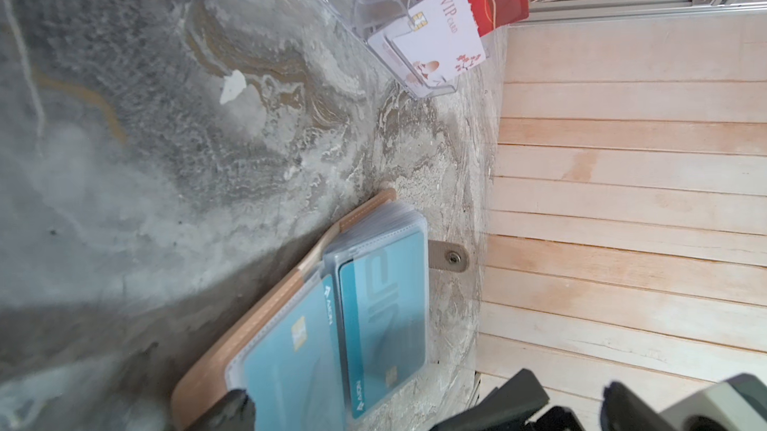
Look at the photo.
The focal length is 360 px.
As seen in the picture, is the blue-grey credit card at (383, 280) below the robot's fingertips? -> no
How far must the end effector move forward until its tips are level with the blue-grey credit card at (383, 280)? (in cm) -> 8.4 cm
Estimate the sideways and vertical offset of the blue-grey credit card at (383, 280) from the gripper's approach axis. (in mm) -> 19 mm left; 27 mm down
